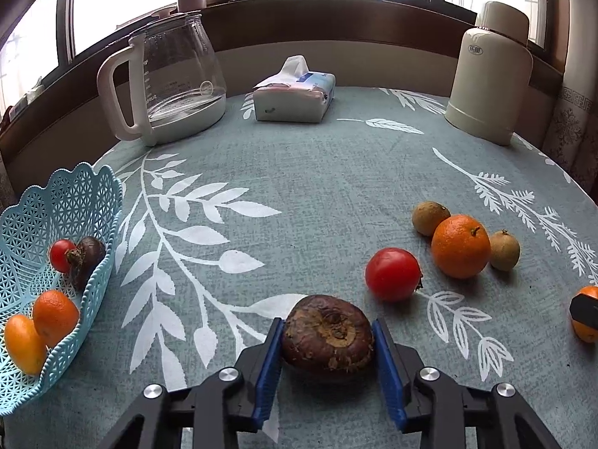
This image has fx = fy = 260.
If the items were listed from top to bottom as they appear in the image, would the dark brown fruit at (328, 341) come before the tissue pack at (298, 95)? no
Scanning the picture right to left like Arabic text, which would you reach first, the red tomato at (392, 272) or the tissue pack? the red tomato
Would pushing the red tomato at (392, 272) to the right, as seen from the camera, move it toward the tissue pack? no
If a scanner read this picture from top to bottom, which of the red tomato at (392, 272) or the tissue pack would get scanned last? the red tomato
